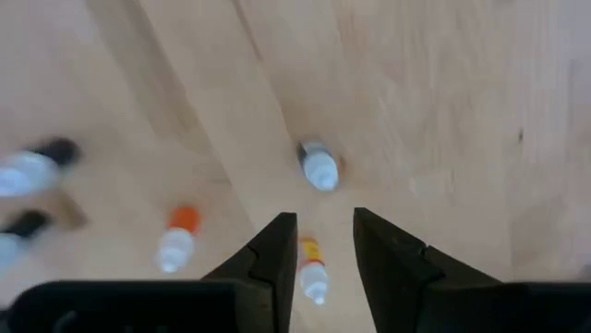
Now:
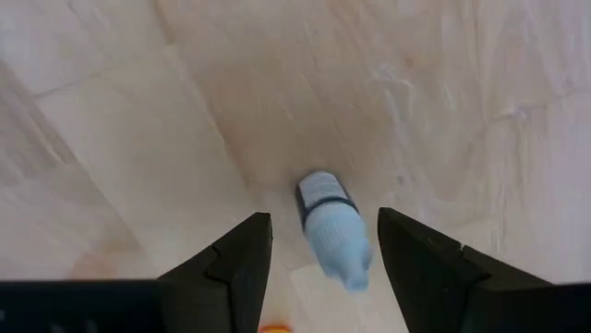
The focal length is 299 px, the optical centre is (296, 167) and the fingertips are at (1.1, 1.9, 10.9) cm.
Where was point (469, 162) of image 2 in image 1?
[425, 132]
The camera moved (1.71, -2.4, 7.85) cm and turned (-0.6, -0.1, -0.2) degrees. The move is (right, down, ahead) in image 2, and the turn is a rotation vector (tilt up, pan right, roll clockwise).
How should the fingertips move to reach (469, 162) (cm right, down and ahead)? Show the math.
Match in image 1: (425, 132)
Lens distortion: small
Without the rotation = (425, 132) rotated by (0.6, 0.1, 0.2) degrees = (426, 129)
Parallax in x = 426 − 469 = -43 px
Pixels from centre = 426 − 296 = 130 px
Depth = (focal length × move right − pixels from centre × move ahead) / parallax = (299 × 1.71 − 130 × 7.85) / (-43) = (511.29 − 1020.5) / (-43) = -509.21 / (-43) = 11.8 cm
Right of the camera = (x − centre x) × depth / focal length = (469 − 296) × 11.8 / 299 = 6.8 cm
Down from the camera = (y − centre y) × depth / focal length = (162 − 167) × 11.8 / 299 = -0.2 cm
From the fingertips = (right, down, depth) − fingertips = (6.8, -0.2, 11.8) − (1.1, 1.9, 10.9) = (5.7, -2.1, 0.9) cm
Between the fingers? no
